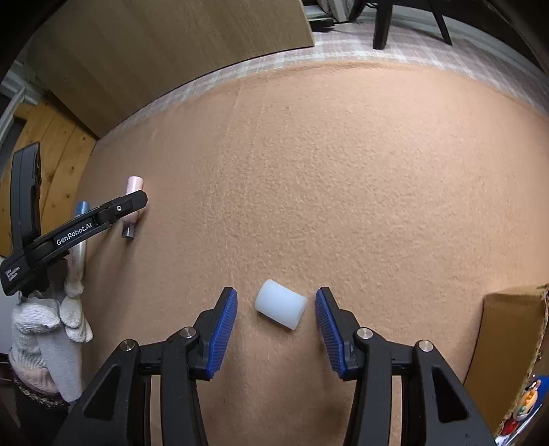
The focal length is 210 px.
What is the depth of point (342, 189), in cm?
13.4
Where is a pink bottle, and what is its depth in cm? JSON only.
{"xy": [133, 186], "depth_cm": 19.9}
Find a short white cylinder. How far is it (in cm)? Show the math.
Pixel: (281, 308)
Edges: (257, 293), (302, 315)
Size in the image = √((302 − 257)² + (315 − 293)²) = 50 px
Actual size ≈ 3.0 cm
Distance from the camera = focal length × actual size / size in the image = 210 × 3.0 / 50 = 12.6 cm
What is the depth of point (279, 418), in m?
0.11
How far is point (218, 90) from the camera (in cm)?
20.7
